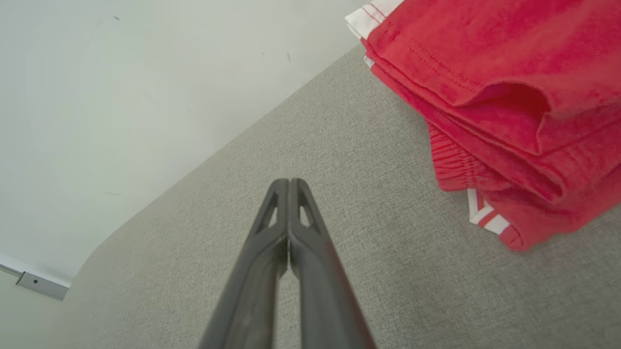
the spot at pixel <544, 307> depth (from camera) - 0.135 m
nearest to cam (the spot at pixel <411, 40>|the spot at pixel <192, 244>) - the spot at pixel <411, 40>
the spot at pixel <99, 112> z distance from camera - 0.587 m
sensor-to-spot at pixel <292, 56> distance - 0.543 m
